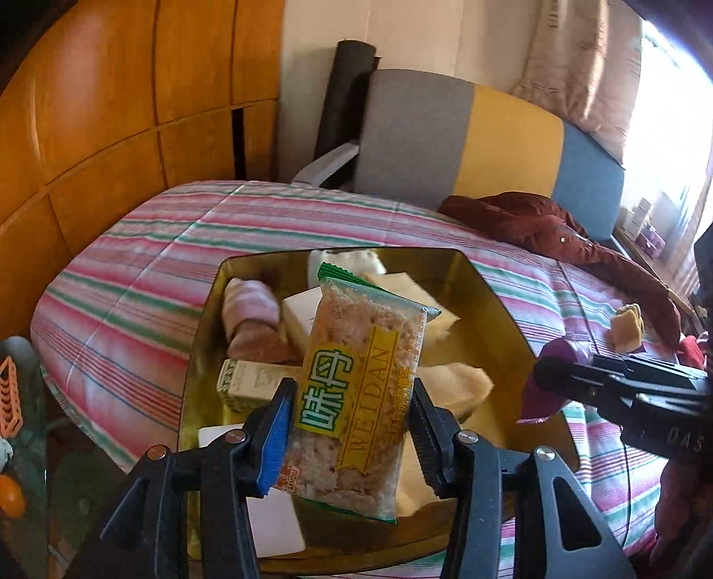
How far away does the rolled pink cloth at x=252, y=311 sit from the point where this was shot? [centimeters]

22.9 cm

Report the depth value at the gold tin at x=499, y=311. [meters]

0.245 m

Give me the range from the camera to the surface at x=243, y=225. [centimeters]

40.7 cm

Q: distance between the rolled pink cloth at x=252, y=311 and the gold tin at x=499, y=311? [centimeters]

23.5 cm

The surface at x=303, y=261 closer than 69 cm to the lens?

yes

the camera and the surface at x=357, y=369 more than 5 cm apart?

yes

